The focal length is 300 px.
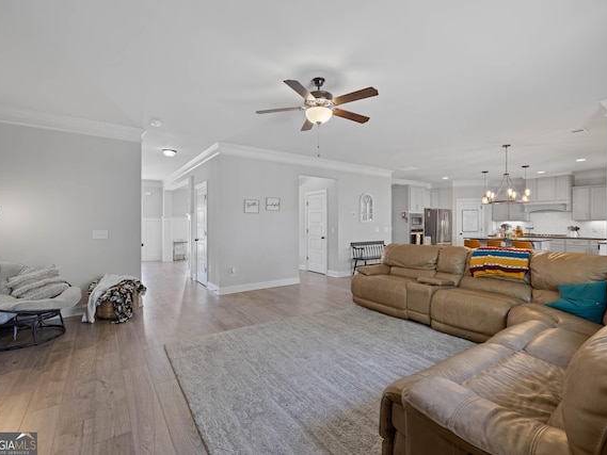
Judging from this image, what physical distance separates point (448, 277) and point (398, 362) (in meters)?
1.66

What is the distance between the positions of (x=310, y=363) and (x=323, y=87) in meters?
2.70

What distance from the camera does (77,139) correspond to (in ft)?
13.9

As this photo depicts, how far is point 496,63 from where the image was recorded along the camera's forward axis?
260 cm

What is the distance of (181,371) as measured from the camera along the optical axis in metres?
2.57

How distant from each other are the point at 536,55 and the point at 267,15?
2.26 m

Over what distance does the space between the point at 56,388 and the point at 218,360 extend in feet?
3.96

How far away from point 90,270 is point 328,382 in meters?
3.85

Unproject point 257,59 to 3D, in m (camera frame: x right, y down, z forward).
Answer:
(-0.39, -1.44, 2.56)

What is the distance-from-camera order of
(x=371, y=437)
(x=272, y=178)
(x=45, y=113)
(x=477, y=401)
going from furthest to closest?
1. (x=272, y=178)
2. (x=45, y=113)
3. (x=371, y=437)
4. (x=477, y=401)

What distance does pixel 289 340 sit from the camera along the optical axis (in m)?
3.21

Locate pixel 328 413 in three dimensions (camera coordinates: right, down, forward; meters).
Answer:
(0.17, 1.24, 1.97)

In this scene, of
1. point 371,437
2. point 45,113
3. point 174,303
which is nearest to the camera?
point 371,437

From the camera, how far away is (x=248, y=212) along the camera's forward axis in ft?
18.4

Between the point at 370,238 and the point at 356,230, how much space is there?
535mm

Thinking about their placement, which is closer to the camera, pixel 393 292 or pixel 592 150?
pixel 393 292

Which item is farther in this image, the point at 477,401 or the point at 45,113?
the point at 45,113

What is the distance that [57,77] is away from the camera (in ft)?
9.58

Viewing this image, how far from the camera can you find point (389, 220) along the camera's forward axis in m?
8.08

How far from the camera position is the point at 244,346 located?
10.0 feet

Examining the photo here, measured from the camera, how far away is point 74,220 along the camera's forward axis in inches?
166

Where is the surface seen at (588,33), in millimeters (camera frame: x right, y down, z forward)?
(2119, -1443, 2158)

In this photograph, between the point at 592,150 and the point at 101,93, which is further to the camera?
the point at 592,150
